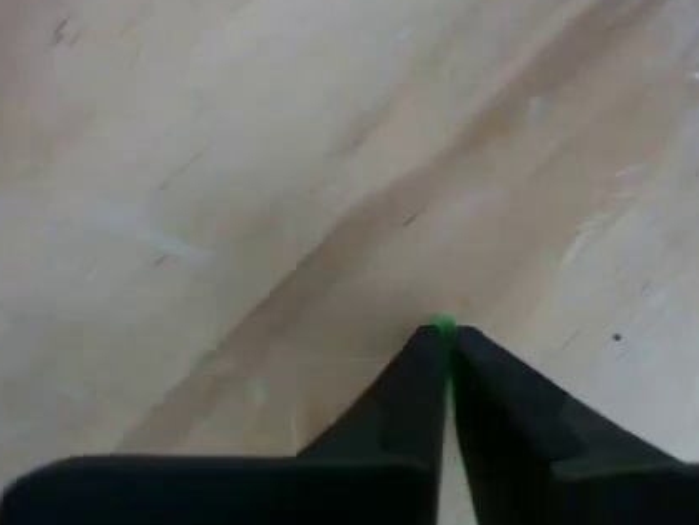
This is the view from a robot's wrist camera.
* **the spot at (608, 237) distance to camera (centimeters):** 11.8
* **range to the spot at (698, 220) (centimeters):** 12.2
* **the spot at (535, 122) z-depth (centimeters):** 11.5
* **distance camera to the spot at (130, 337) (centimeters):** 10.4
